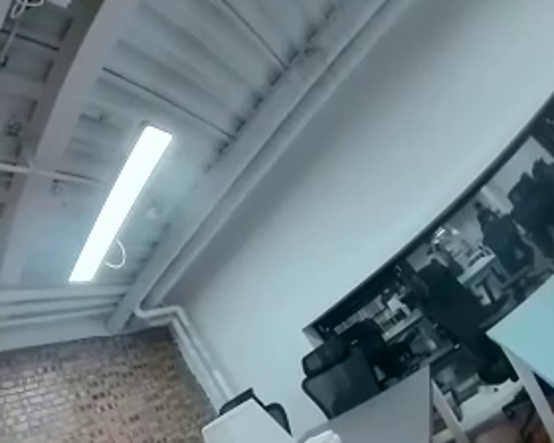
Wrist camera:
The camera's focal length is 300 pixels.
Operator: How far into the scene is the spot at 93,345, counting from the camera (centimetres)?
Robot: 219 cm
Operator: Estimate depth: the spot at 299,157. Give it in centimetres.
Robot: 274 cm
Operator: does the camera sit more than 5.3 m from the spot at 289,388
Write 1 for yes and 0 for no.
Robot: 0
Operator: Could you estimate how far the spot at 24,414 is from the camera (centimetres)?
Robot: 127 cm
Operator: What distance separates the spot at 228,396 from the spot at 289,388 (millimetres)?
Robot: 570 mm
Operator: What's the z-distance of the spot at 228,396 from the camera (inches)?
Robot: 94 in
